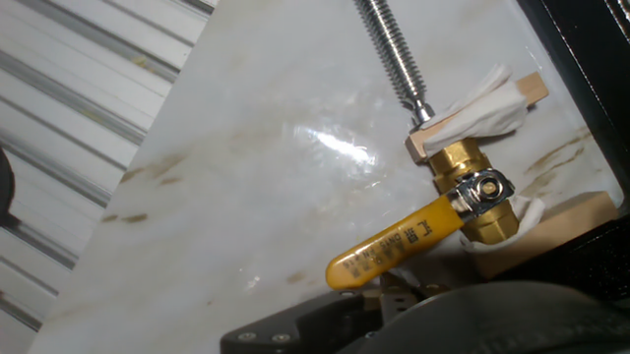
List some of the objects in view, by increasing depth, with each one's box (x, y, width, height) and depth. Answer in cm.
1. white cloth: [423, 65, 104, 91]; 23.2 cm
2. wooden block: [472, 192, 146, 87]; 23.2 cm
3. white cloth: [461, 196, 84, 58]; 23.4 cm
4. wooden block: [406, 72, 142, 92]; 23.8 cm
5. threaded metal rod: [354, 0, 79, 127]; 25.2 cm

